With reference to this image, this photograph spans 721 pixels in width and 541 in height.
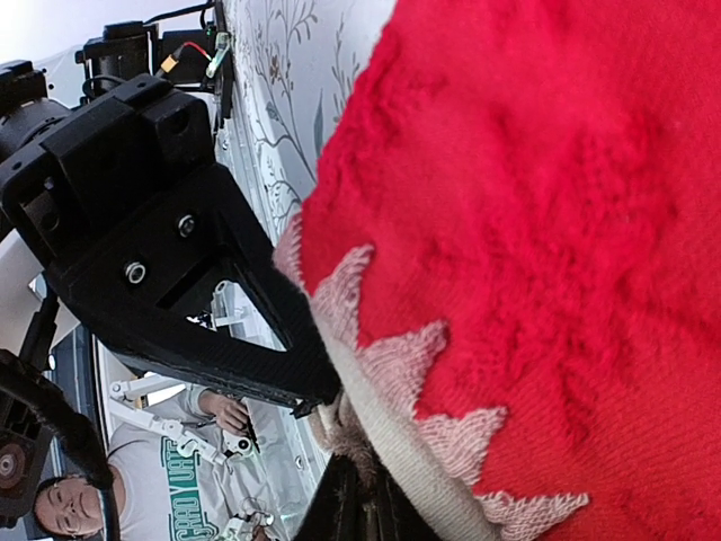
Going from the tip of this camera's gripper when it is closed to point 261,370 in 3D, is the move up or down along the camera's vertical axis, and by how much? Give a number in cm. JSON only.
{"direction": "up", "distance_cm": 2.6}

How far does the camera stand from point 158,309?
0.294ft

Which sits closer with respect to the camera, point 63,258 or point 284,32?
point 63,258

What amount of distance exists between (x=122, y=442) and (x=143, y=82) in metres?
1.14

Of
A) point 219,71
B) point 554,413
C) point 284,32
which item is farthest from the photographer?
point 219,71

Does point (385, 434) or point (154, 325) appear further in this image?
point (154, 325)

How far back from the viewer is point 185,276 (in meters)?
0.12

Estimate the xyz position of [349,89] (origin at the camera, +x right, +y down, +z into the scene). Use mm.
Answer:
(-3, -49, 98)

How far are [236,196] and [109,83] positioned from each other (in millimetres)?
311

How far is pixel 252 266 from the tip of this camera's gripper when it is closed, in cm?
6.3

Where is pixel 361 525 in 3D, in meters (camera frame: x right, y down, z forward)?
(0.000, 0.048, 0.061)

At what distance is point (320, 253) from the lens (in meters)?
0.07

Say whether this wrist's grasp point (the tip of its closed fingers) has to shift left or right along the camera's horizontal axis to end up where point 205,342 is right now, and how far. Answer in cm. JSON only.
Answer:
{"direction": "left", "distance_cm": 4.1}

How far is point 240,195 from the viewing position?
0.376 feet

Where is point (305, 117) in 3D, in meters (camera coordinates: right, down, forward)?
(-0.021, -0.055, 0.133)

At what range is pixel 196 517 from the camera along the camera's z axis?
31.75 inches

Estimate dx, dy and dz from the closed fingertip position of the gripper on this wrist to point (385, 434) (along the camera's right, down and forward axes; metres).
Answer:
(0.003, -0.023, -0.029)

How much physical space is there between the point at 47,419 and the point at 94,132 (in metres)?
0.10

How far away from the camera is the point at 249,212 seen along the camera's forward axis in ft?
0.37

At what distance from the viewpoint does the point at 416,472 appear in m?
0.06

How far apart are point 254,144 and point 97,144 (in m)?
0.15

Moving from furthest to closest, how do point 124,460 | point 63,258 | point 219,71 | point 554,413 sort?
point 124,460 > point 219,71 > point 63,258 > point 554,413

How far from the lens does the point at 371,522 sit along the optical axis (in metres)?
0.06

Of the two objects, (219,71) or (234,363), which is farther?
(219,71)

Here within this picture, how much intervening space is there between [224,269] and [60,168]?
0.07m

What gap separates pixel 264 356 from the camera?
9.5 cm
